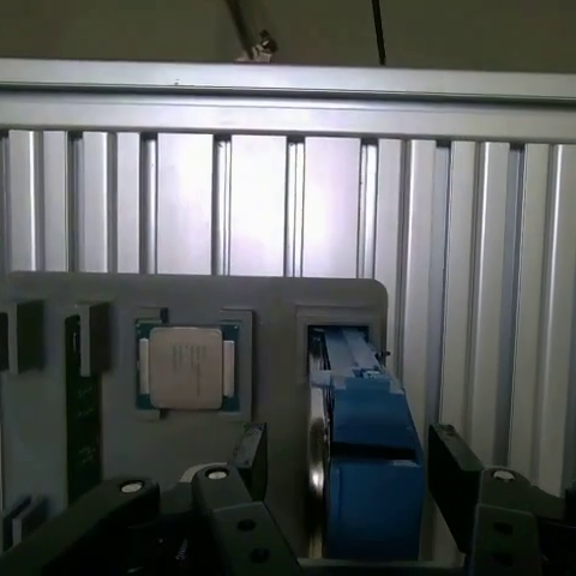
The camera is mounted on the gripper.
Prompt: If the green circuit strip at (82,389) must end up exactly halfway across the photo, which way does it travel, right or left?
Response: right

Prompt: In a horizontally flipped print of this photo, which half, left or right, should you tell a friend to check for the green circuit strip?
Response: right

